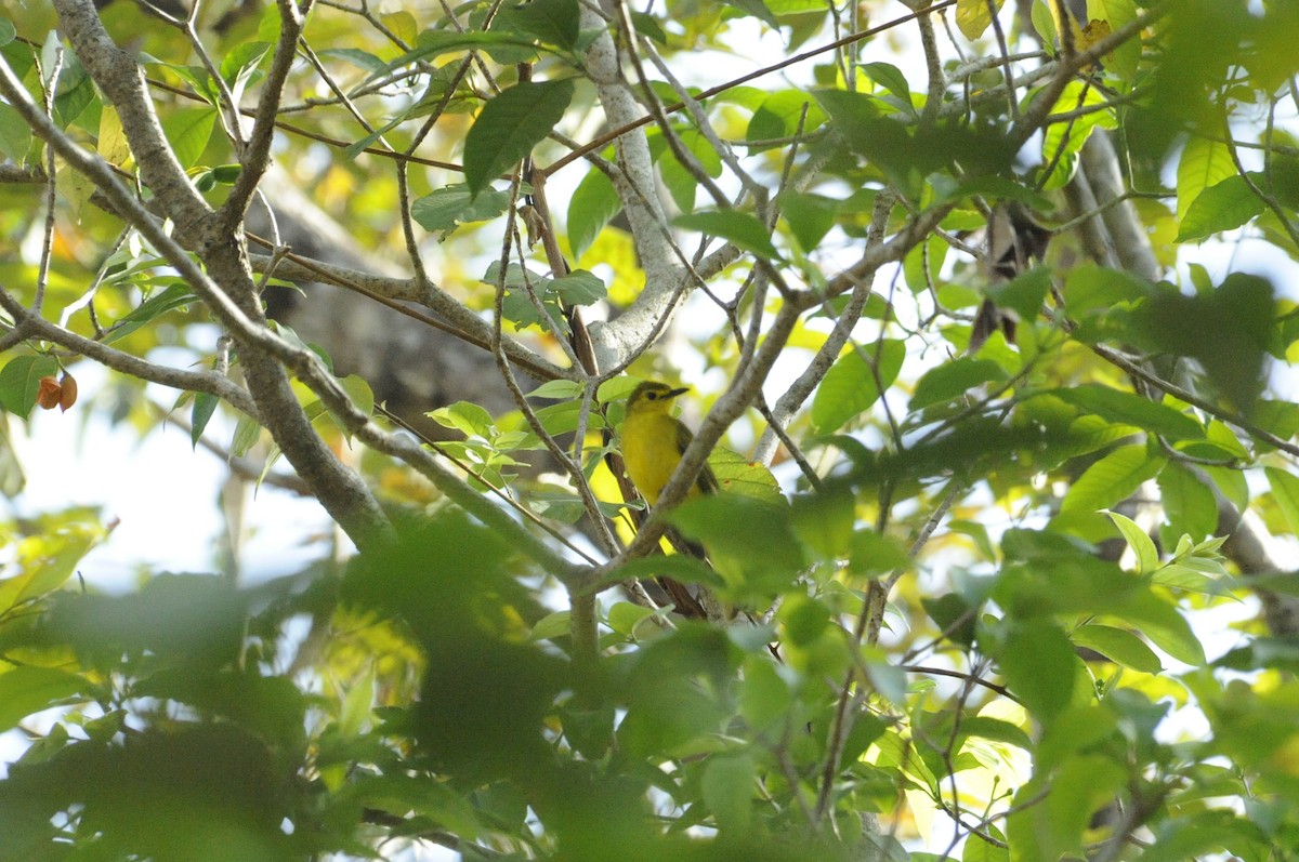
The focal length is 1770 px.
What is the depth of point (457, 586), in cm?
65.1
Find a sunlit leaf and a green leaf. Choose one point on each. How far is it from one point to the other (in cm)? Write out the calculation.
Sunlit leaf: at (512, 128), depth ≈ 115.5 cm
Green leaf: at (1131, 410), depth ≈ 98.3 cm
Difference in the image plane ≈ 40.4 cm
Depth difference = 115.5 - 98.3 = 17.2 cm
Distance = √(difference in the image plane² + depth difference²) = √(40.4² + 17.2²) = 43.9 cm
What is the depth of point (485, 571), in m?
0.654
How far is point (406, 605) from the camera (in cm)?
66.0
